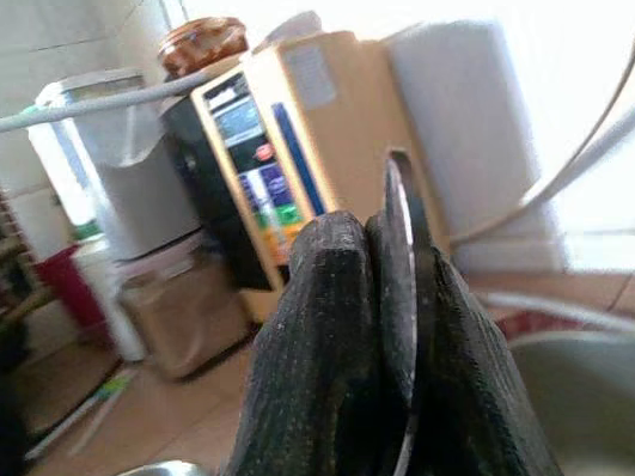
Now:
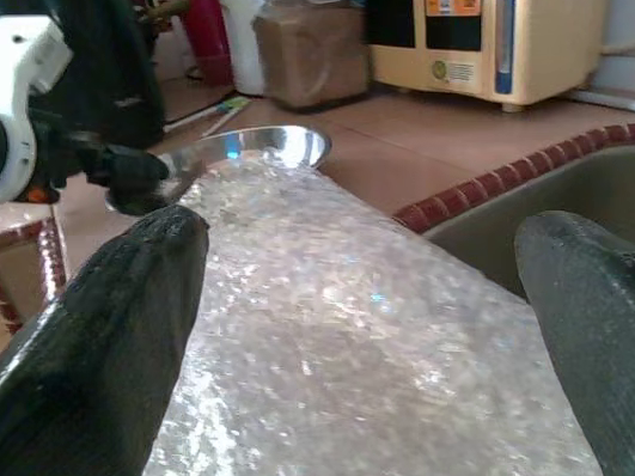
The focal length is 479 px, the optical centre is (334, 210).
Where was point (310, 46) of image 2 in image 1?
[173, 317]
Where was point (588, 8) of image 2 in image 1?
hidden
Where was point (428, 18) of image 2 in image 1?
[276, 267]
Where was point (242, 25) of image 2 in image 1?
[108, 302]
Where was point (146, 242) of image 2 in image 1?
on the gripper
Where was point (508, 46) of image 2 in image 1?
hidden
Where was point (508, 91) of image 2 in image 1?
hidden
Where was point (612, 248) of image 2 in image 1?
on the gripper
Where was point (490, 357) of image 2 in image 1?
out of view
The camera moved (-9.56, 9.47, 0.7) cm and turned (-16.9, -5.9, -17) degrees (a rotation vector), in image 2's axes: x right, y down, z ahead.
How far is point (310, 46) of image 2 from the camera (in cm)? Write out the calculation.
Match in image 1: (173, 317)
Lens distortion: small
Without the rotation = (173, 317) rotated by (16.9, 5.9, 17) degrees = (224, 132)
Disparity in x = 224 - 310 = -86 px
Pixels from centre = 224 - 334 = -110 px
Depth = (focal length × move right - pixels from centre × move ahead) / disparity = (479 × (-9.56) - (-110) × 0.7) / (-86) = (-4579.24 - (-77)) / (-86) = -4502.24 / (-86) = 52.4 cm
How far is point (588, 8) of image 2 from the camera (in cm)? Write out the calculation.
Match in image 1: hidden, so can't triangulate
Depth by eye ≈ 44.6 cm
